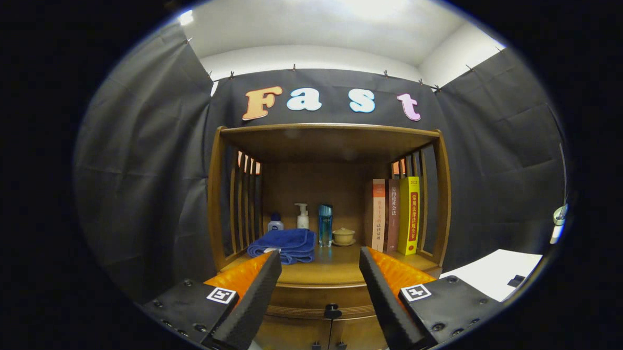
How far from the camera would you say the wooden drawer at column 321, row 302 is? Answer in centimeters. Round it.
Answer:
Estimated at 28cm.
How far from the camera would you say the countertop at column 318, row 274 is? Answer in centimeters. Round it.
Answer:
Estimated at 35cm.
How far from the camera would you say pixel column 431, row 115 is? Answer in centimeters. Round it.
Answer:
Estimated at 111cm.
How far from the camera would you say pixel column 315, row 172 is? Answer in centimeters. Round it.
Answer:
Estimated at 72cm.
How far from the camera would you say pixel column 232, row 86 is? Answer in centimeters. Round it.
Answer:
Estimated at 124cm.
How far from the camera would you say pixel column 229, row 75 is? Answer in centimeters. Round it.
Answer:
Estimated at 130cm.
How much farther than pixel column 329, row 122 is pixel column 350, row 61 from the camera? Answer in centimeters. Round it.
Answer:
20cm farther.
